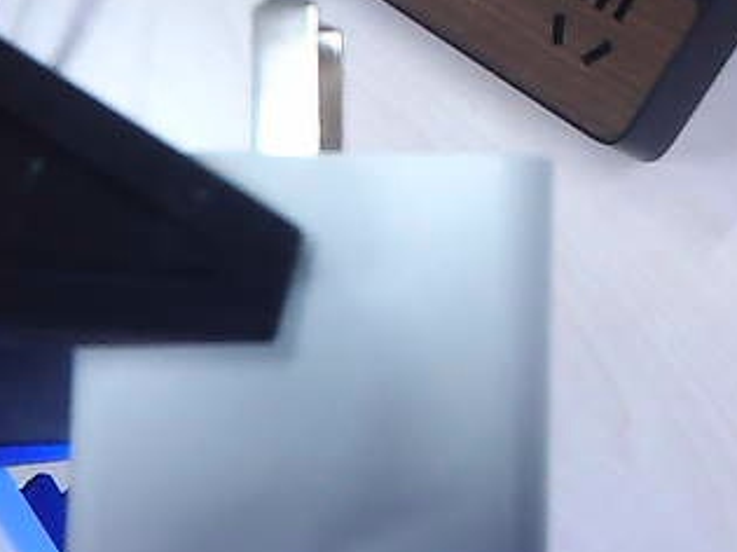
Question: I'm trying to tell which is farther from the camera, the spot at pixel x=450, y=80 or the block located at x=312, y=426.
Answer: the spot at pixel x=450, y=80

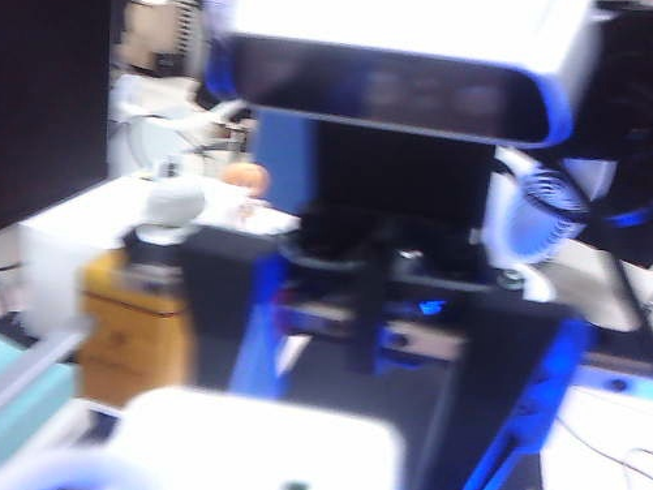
Question: I'm trying to tell which is farther from the camera, the spot at pixel x=274, y=203 or the charger located at x=249, y=480.
Answer: the spot at pixel x=274, y=203

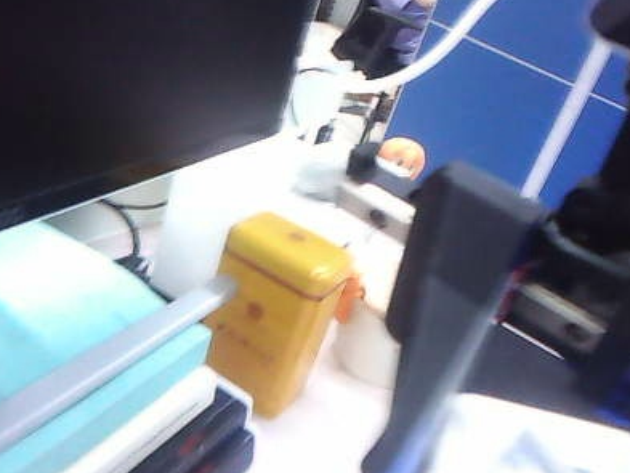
Question: I'm trying to tell which is farther from the camera, the spot at pixel x=129, y=250 or the spot at pixel x=109, y=279.
Answer: the spot at pixel x=129, y=250

